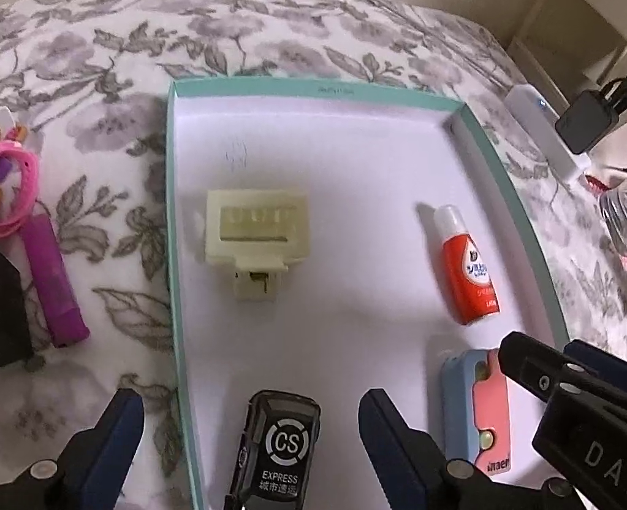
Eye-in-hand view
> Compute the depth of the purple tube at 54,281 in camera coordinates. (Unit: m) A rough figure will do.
0.16 meters.
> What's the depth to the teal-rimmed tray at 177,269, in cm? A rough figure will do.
17 centimeters.
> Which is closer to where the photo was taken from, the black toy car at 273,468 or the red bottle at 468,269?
The black toy car.
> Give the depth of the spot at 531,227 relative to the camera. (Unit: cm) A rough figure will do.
23 centimeters.
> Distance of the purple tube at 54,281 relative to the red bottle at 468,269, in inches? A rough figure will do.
9 inches.
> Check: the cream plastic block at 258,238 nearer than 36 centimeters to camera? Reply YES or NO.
YES.
